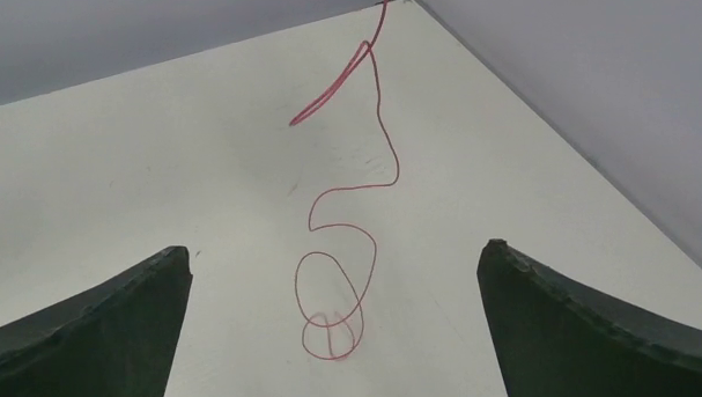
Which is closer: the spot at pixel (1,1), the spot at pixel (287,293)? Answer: the spot at pixel (287,293)
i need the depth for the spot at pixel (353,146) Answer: 56.5 centimeters
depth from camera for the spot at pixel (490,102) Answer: 62.8 centimeters
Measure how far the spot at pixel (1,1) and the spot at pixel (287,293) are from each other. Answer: 46.4 centimeters
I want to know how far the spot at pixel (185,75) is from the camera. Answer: 62.0 centimeters
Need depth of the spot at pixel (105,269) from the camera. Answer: 45.0 centimeters
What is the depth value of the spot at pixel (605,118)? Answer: 56.2 centimeters
